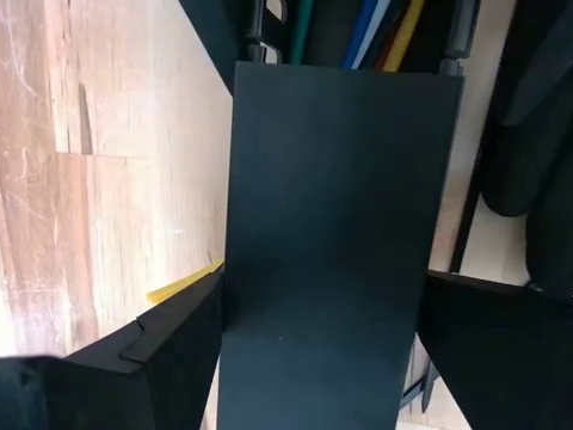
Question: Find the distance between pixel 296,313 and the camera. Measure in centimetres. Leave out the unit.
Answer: 9.6

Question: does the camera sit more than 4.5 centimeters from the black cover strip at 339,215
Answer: Yep

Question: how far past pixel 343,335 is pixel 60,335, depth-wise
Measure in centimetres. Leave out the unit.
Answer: 8.2

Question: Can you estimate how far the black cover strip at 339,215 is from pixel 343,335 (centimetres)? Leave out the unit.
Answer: 3.0

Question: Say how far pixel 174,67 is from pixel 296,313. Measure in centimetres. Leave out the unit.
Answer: 10.1

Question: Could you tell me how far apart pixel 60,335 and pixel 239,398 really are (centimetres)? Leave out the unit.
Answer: 12.0

